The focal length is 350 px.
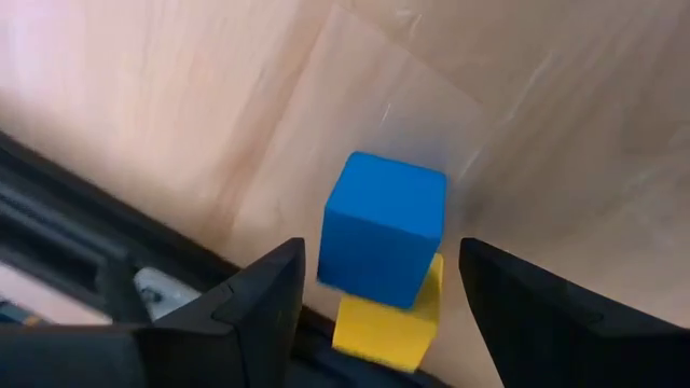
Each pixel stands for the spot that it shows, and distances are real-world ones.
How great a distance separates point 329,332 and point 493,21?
13.5cm

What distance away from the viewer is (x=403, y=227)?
0.078 metres

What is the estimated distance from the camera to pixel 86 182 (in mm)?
148

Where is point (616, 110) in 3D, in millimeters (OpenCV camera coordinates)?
(64, -21, 82)

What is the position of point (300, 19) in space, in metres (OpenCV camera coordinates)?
(-0.012, -0.045, 0.089)

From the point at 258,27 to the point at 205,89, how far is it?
2.8 cm

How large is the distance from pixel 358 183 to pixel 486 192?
4.1 cm

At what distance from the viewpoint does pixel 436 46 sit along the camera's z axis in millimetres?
84

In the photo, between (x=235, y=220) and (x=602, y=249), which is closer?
(x=602, y=249)

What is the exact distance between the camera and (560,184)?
0.096 meters

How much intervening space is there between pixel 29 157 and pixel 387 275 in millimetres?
157

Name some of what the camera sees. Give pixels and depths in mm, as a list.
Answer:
- yellow cube [394, 322]: 97 mm
- blue cube [384, 220]: 80 mm

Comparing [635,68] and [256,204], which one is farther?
[256,204]

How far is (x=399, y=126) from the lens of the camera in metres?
0.099

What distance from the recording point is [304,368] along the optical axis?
14.2 cm

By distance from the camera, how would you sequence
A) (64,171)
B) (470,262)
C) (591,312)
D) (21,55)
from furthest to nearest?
(64,171), (21,55), (470,262), (591,312)

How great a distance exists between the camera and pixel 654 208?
0.093m

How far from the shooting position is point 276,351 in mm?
81
